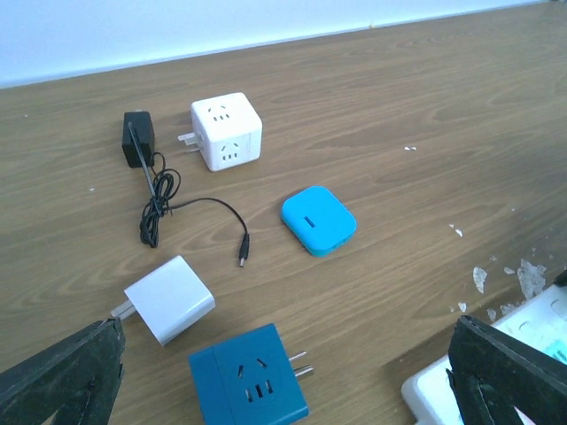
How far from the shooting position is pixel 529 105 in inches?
20.23

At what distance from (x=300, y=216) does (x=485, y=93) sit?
0.390 metres

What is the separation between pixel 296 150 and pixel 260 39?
0.246 m

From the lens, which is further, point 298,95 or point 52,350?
point 298,95

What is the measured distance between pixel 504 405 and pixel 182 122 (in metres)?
0.404

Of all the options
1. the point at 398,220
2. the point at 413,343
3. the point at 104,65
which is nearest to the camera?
the point at 413,343

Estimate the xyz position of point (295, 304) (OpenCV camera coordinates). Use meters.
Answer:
(0.012, 0.076, 0.301)

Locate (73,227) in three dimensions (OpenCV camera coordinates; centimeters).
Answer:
(-19.3, 1.0, 31.9)

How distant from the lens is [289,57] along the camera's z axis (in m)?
0.514

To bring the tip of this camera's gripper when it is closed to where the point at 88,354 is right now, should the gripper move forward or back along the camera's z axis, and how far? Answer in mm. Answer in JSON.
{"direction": "back", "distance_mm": 17}

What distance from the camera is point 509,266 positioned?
1.141 feet

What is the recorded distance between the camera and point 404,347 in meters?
0.290

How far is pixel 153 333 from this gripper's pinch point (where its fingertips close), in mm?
187

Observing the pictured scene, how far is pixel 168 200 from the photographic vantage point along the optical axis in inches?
13.67

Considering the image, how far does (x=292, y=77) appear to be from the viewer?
0.487m

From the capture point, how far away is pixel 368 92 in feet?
1.594

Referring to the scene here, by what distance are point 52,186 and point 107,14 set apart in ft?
0.745

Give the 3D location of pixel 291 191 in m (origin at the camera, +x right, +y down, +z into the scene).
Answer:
(0.009, -0.026, 0.371)

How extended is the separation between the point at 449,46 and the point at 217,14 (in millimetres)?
391

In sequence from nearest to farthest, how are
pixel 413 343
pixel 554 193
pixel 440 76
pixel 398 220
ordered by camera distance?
pixel 413 343, pixel 398 220, pixel 554 193, pixel 440 76

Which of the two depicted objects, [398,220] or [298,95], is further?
[298,95]

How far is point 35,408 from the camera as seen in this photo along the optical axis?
0.063 m

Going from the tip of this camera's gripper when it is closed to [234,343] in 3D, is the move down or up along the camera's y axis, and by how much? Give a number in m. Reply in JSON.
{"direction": "down", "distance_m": 0.047}

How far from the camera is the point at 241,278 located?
0.309m

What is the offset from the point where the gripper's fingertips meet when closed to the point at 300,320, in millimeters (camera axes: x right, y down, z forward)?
(15, 54, 199)

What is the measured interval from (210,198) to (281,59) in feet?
0.902

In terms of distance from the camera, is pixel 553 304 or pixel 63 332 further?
pixel 553 304
